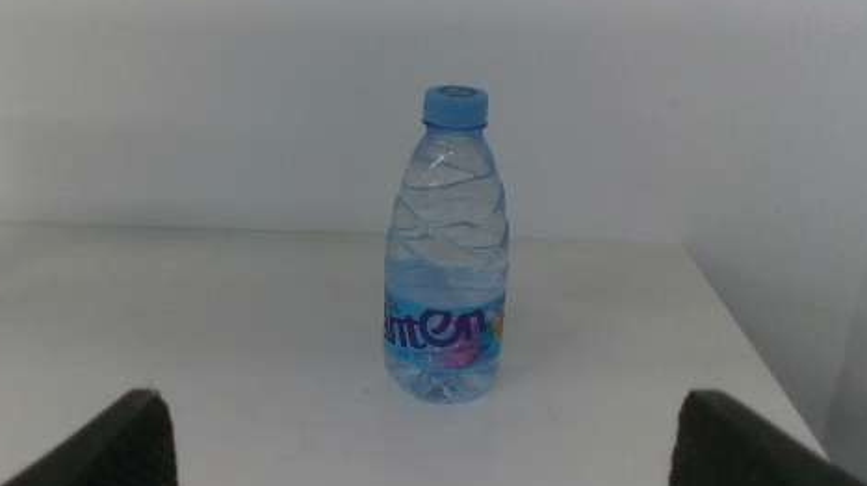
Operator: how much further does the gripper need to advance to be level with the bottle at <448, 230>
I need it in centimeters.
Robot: I'd say 29.9 centimeters.
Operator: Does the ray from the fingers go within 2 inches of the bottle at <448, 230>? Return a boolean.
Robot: false
